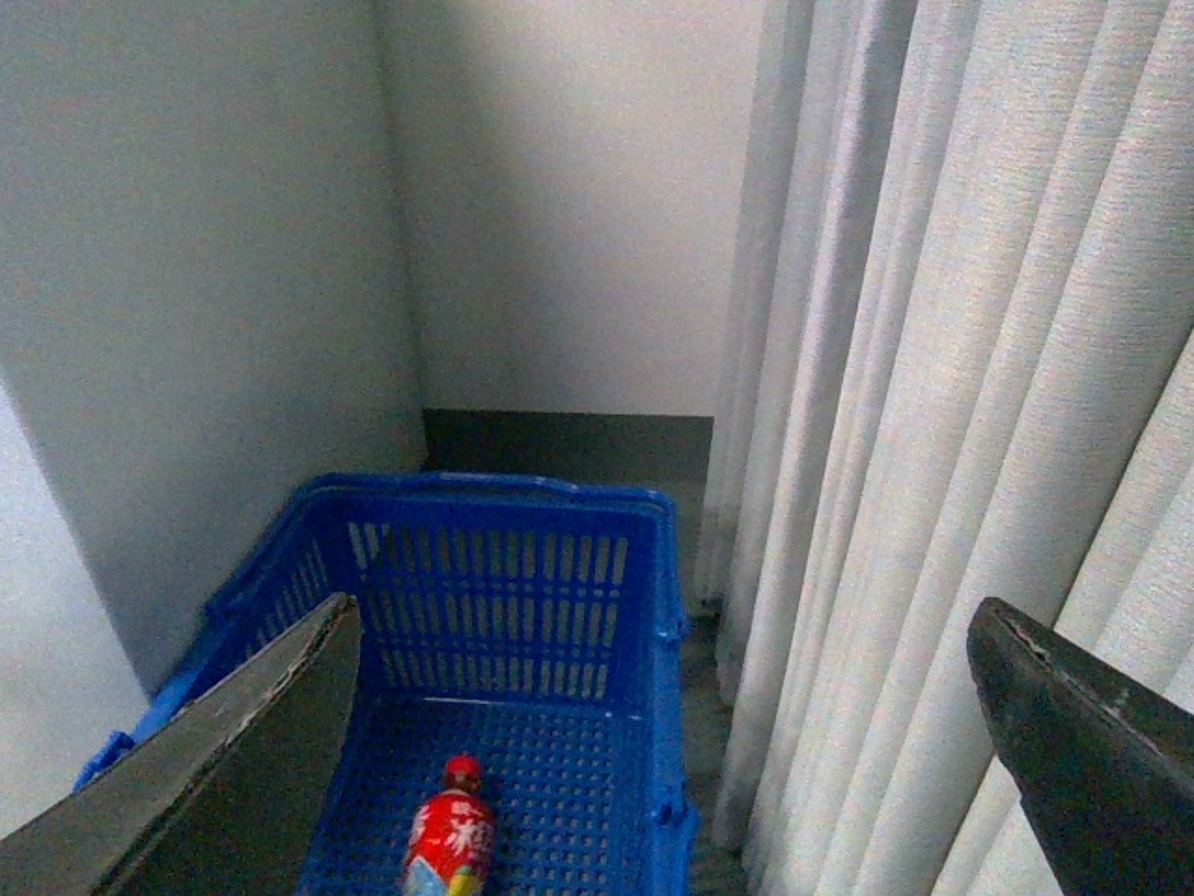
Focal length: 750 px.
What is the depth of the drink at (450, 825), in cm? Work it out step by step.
True size: about 6.4 cm
Endpoints: (412, 821), (492, 830)
Apparent size = sqrt((492 - 412)^2 + (830 - 821)^2) = 81 px
Distance = focal length * true size / apparent size = 750 * 6.4 / 81 = 59.3 cm
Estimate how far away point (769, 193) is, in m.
0.60
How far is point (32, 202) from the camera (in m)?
0.35
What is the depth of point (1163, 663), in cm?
23.1
